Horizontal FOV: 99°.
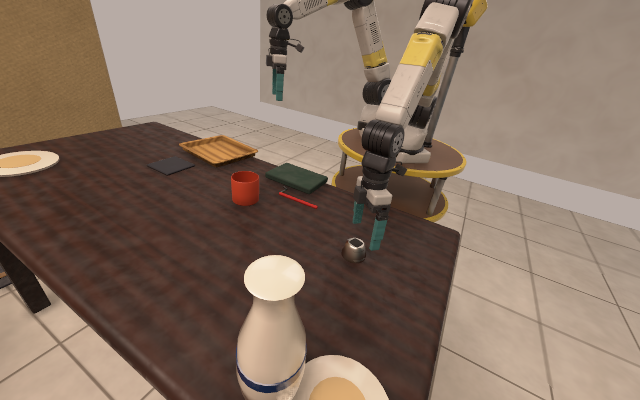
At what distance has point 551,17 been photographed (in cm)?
324.4

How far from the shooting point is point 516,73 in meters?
3.599

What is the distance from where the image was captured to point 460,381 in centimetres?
128.0

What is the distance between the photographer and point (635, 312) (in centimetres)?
178.7

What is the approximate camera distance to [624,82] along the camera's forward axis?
315.9 centimetres

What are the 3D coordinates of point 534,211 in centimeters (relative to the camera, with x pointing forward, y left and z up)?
(287.0, -224.8, -12.1)

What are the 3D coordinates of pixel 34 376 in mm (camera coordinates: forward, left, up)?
(1106, 1153, -713)

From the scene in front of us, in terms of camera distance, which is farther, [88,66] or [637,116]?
[637,116]

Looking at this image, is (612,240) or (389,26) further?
(389,26)

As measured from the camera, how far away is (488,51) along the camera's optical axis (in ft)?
11.985

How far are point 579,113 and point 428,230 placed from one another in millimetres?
4020

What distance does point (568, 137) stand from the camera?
3.592m

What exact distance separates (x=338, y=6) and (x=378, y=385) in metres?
5.157

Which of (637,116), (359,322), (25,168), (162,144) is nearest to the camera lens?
(359,322)

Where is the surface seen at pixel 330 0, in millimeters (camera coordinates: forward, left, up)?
(1001, -38, 729)

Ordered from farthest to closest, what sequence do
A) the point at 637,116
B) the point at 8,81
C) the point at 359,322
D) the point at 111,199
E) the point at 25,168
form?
the point at 637,116 > the point at 8,81 > the point at 25,168 > the point at 111,199 > the point at 359,322

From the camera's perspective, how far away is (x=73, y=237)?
71.6 centimetres

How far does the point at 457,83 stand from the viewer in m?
3.966

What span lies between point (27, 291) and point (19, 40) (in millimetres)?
2233

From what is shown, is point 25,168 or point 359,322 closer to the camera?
point 359,322

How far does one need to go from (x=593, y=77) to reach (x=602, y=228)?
1.884 meters

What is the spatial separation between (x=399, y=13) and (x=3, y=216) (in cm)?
470.6

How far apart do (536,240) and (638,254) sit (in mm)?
891
